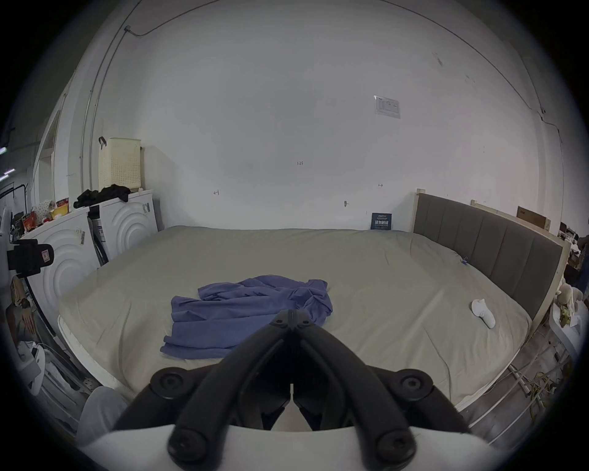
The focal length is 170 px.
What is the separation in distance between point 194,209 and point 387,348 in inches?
58.97

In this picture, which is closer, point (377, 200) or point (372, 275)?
point (372, 275)

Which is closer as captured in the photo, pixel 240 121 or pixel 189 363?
pixel 189 363

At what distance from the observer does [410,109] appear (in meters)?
0.943

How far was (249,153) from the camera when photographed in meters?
1.134

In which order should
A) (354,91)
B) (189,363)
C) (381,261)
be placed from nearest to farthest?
1. (189,363)
2. (381,261)
3. (354,91)

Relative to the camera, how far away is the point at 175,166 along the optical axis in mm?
1163

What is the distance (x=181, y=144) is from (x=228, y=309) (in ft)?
4.563

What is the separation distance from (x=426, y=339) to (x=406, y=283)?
10.47 inches

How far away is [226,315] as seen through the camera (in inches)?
16.17

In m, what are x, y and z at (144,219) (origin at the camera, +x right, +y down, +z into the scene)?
(-1.187, -0.128, 1.046)

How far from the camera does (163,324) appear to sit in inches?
14.03

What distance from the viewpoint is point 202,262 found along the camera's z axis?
0.709m

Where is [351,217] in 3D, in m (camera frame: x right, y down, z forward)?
(0.426, -0.134, 1.256)

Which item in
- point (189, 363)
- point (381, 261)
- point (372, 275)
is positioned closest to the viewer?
point (189, 363)

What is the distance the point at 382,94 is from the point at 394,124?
268mm

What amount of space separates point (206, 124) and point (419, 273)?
1.641 metres

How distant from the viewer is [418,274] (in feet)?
1.957

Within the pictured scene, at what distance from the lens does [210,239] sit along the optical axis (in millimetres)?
985

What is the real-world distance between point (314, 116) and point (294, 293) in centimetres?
116.1

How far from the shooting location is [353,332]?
384mm

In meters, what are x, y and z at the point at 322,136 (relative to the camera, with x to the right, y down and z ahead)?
(0.194, -0.694, 1.081)

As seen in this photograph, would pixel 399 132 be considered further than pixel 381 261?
Yes
